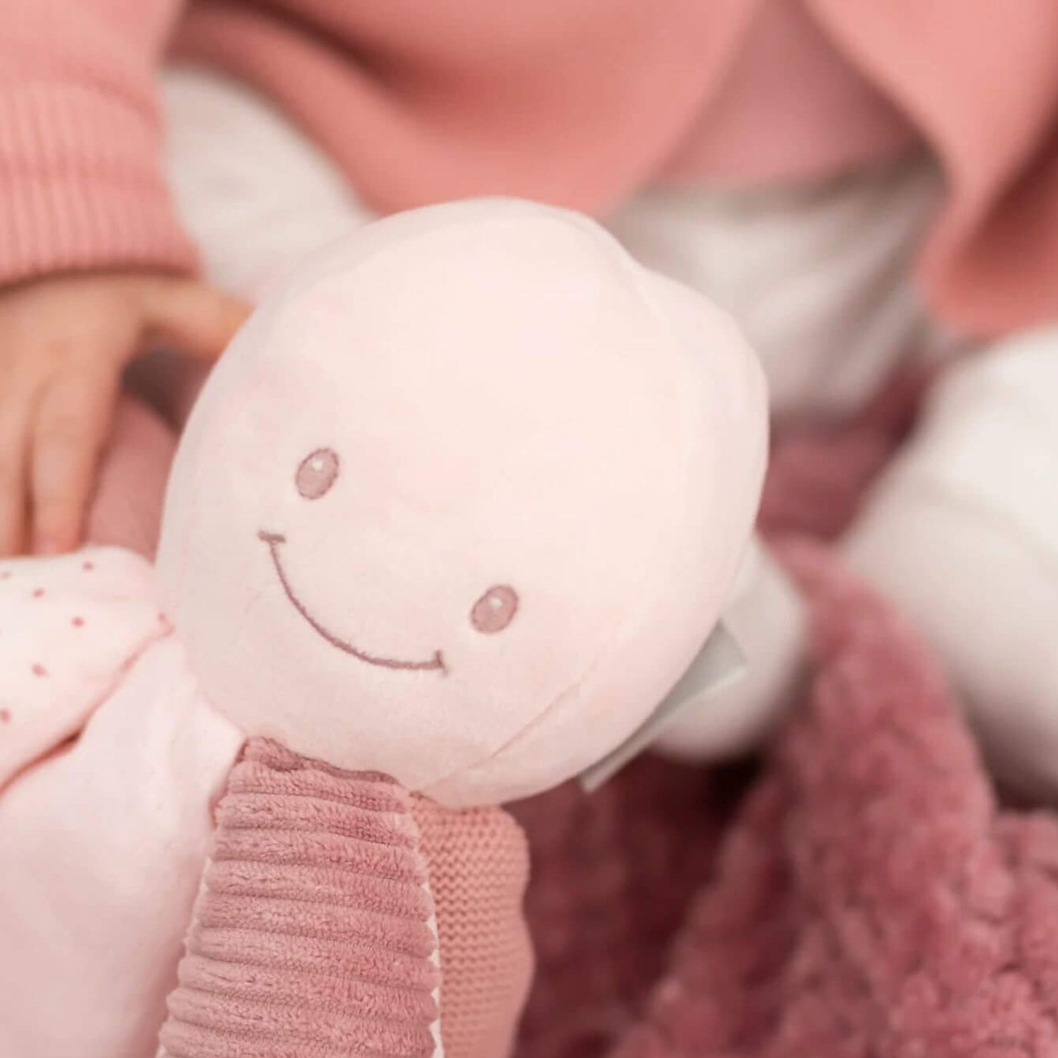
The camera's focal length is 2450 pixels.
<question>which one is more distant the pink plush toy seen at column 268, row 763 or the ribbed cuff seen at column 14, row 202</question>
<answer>The ribbed cuff.</answer>
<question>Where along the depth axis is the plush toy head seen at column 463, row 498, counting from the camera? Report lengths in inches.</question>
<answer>Around 16.7 inches.</answer>
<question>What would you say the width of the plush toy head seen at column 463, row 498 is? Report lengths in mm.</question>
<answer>Around 99 millimeters.</answer>
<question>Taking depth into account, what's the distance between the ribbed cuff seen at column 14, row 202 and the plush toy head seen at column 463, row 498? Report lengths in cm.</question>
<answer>Around 16.6 centimeters.</answer>
